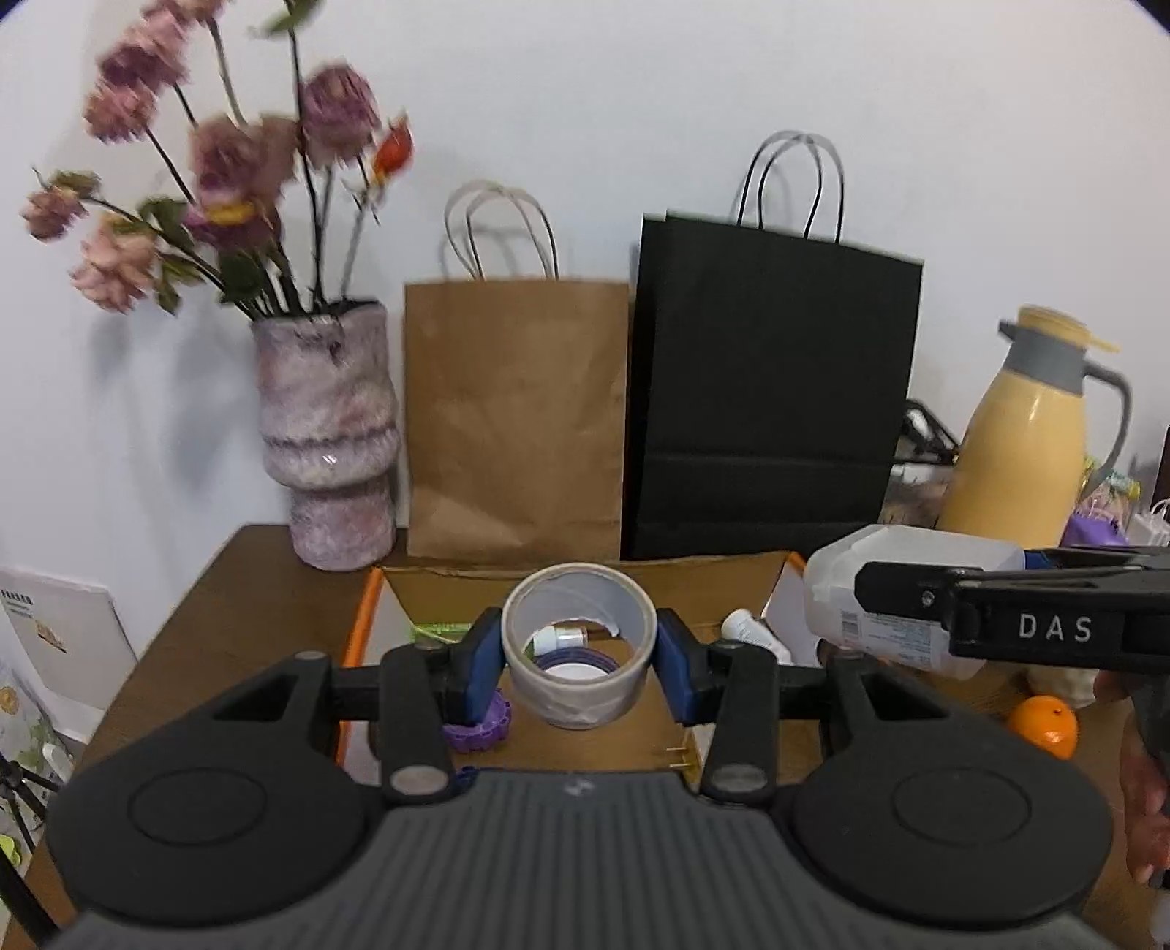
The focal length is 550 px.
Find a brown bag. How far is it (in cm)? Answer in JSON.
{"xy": [513, 367], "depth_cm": 46.6}
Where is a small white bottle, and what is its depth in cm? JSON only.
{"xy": [745, 625], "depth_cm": 40.3}
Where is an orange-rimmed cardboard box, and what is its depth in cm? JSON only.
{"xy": [704, 588], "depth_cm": 42.6}
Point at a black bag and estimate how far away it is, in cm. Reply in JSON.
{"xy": [774, 348], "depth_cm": 42.6}
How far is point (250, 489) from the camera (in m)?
0.56
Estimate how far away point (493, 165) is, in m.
0.44
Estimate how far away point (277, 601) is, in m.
0.43
